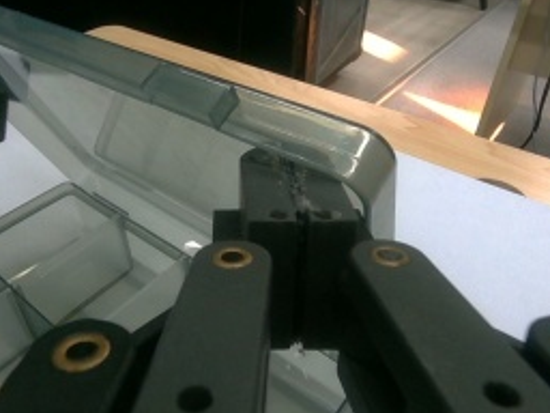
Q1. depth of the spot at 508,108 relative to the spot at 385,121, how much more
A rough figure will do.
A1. Looks like 48in.

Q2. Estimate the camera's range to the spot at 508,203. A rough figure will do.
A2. Looks like 13in.

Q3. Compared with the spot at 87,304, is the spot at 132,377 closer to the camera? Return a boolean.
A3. true

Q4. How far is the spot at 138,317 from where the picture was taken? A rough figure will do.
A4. Roughly 8in.

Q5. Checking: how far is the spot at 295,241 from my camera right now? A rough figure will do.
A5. Looks like 3in.

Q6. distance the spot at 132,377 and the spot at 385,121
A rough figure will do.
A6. Around 17in.

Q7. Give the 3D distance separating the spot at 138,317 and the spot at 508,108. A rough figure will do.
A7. approx 69in

